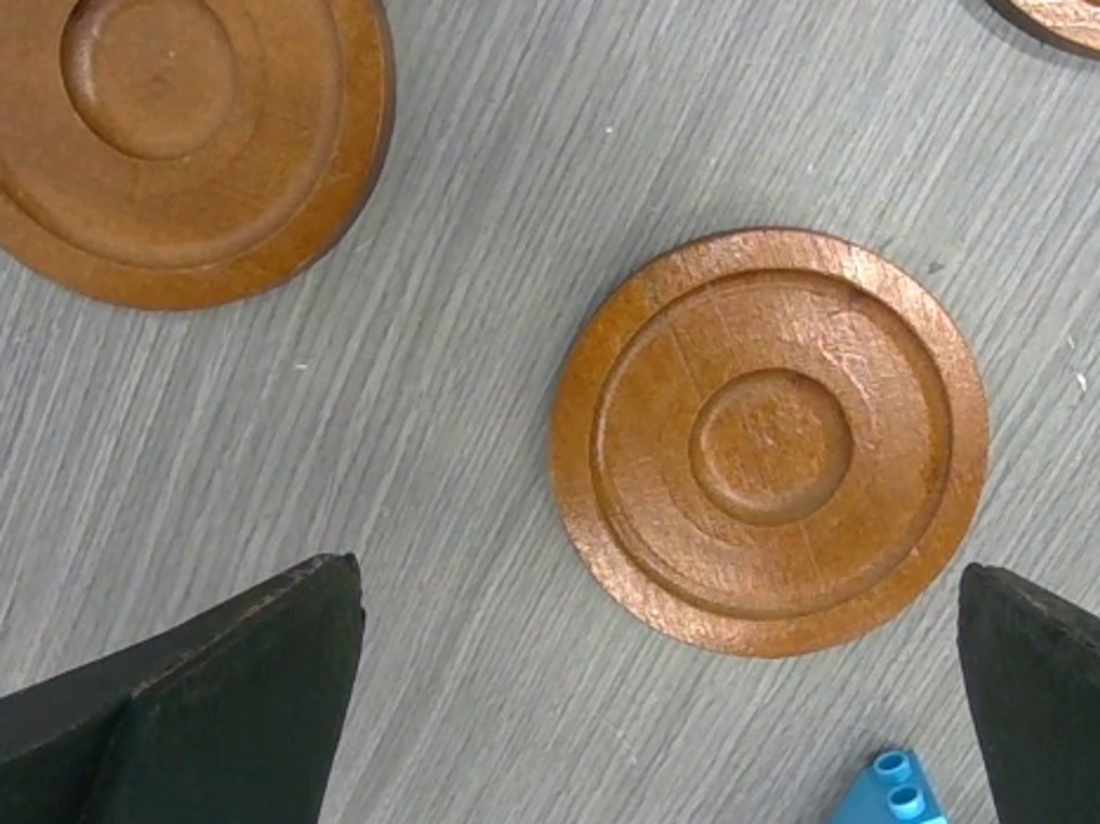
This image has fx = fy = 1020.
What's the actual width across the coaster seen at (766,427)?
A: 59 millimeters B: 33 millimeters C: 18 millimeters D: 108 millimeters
D

